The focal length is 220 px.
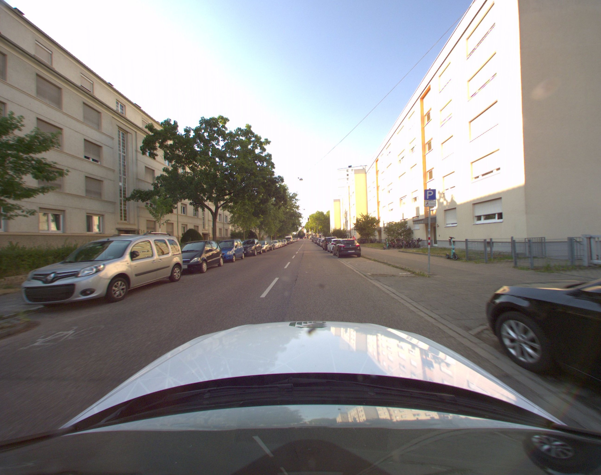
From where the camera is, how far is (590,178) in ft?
36.3

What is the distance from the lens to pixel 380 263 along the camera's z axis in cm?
1261

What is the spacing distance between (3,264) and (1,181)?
303cm

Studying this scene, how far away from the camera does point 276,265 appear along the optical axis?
1312 cm

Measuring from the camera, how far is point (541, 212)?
36.9ft

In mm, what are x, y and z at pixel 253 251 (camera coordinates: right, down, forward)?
(-4748, 1353, 20658)

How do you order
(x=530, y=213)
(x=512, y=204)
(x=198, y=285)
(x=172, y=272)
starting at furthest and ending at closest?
(x=512, y=204) > (x=530, y=213) > (x=172, y=272) > (x=198, y=285)

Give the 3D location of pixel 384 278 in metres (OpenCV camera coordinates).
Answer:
(2.91, 1.55, 8.25)

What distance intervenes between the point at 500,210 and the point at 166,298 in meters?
16.8

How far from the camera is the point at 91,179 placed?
62.8 feet

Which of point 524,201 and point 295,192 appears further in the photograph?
point 295,192

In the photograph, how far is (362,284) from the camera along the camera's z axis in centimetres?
731

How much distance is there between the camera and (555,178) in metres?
11.2

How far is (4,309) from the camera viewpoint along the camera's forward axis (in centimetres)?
543

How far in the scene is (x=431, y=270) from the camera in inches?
358

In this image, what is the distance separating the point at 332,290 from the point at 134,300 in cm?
529

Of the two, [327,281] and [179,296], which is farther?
[327,281]

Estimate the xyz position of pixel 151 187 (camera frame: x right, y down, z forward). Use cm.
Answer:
(-1790, -563, 2627)

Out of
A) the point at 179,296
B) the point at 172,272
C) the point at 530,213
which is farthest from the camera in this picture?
the point at 530,213

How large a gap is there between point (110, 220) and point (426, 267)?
84.2 ft

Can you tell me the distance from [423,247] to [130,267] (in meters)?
20.2

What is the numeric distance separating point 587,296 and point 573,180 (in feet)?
48.0

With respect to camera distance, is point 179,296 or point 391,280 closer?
point 179,296
